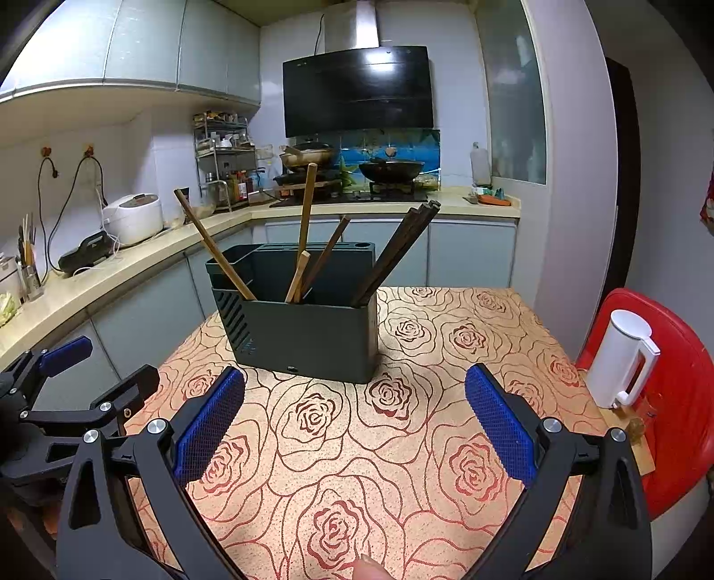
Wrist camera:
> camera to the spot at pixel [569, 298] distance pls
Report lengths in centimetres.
77.5 cm
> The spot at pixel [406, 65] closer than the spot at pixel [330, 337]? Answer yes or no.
no
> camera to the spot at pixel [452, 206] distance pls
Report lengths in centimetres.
100.7 cm
